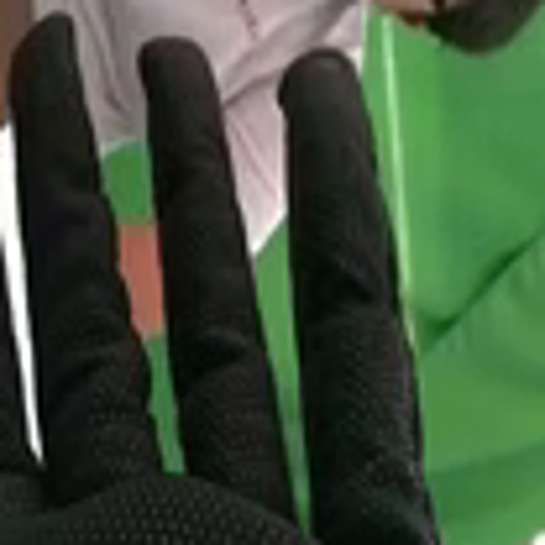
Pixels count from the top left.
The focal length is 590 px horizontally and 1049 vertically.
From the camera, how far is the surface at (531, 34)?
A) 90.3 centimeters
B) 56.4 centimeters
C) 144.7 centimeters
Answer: C
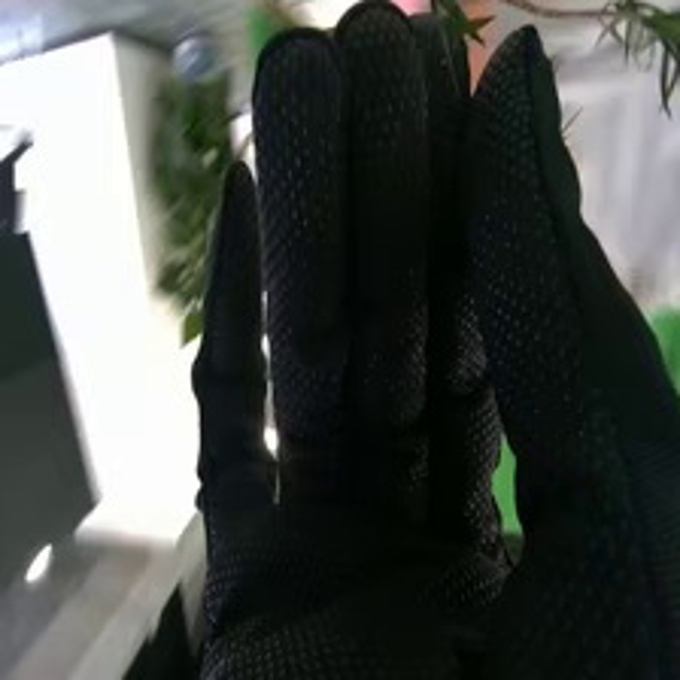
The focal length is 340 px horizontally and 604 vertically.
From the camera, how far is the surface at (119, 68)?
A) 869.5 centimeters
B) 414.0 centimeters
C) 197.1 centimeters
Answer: C
